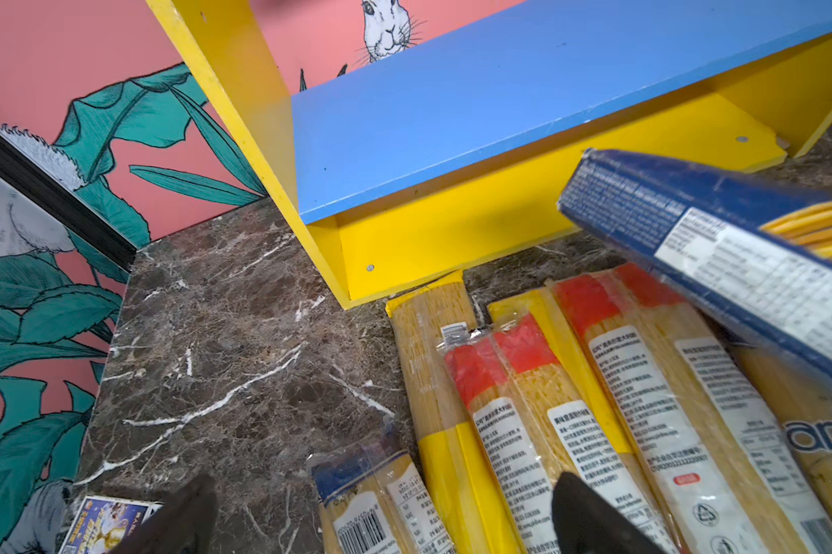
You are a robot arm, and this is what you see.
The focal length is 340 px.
remaining TCP advance to the slim blue-ended pack? (in millimetres) Just the number.
61
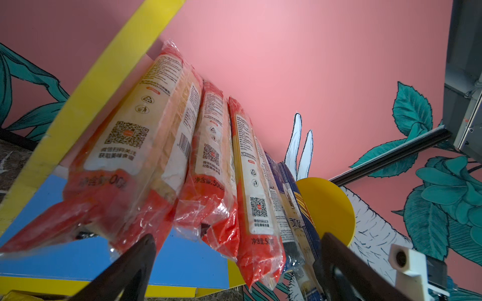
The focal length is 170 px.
remaining TCP advance to the red-ended pack at x=206, y=209? (in millimetres) Just the number.
43
